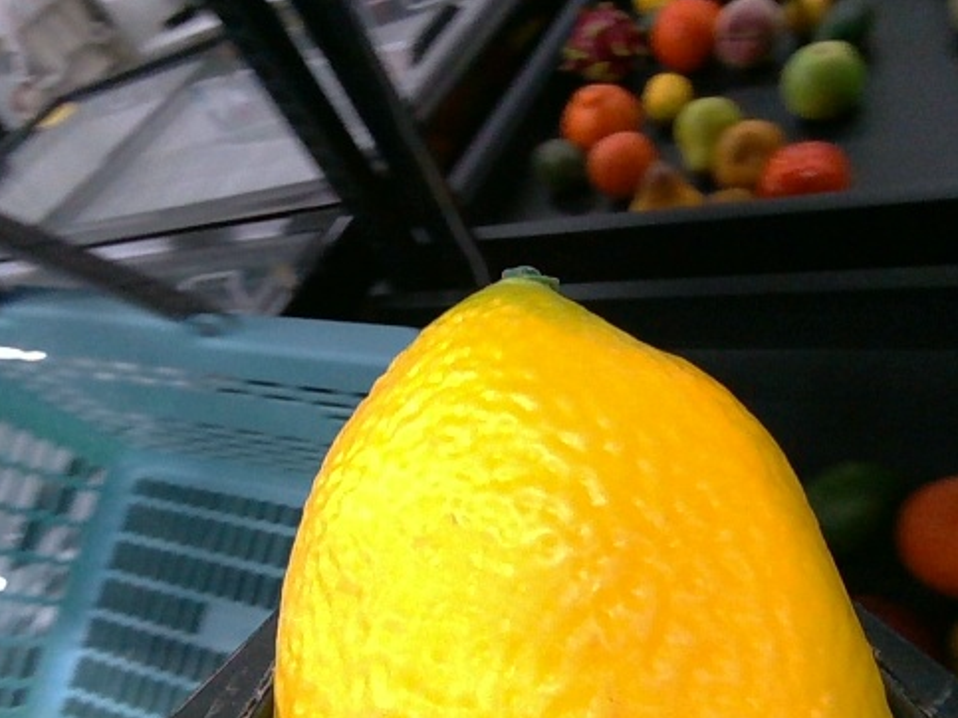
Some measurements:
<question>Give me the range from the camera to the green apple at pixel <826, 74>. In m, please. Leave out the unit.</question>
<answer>0.839</answer>
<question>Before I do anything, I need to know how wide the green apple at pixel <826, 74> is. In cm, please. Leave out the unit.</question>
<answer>8.6</answer>
